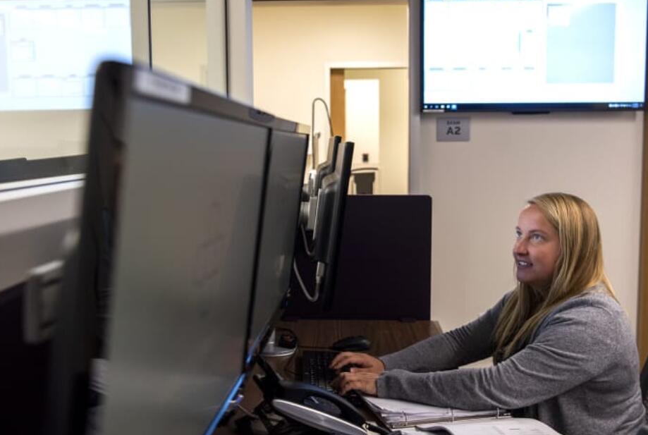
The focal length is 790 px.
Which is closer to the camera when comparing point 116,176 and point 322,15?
point 116,176

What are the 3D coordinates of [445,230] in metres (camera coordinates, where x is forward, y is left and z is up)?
(3.96, -0.61, -0.06)

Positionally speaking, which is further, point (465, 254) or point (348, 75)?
point (348, 75)

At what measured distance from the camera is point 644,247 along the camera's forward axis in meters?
3.90

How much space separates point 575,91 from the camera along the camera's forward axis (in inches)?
150

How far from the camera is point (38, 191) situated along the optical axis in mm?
1035

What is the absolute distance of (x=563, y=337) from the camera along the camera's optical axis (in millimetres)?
1677

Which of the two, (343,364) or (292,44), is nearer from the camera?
(343,364)

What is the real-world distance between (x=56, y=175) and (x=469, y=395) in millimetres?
919

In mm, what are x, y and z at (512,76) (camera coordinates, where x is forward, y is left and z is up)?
(3826, -913, 684)

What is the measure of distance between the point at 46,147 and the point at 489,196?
8.35 feet

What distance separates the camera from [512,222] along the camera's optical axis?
155 inches

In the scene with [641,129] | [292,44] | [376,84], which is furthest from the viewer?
[376,84]

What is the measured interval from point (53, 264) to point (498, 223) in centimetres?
361

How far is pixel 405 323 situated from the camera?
8.31 ft

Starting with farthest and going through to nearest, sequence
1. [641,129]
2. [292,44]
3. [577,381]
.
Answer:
[292,44] → [641,129] → [577,381]

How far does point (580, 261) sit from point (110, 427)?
60.2 inches

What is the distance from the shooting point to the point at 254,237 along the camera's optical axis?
1.13m

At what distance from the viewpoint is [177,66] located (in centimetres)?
265

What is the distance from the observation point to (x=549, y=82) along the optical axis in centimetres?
382

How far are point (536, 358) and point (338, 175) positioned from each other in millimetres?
605

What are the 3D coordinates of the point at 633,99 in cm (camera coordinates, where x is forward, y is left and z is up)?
(380, -150, 57)

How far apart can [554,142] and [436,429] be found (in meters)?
2.73
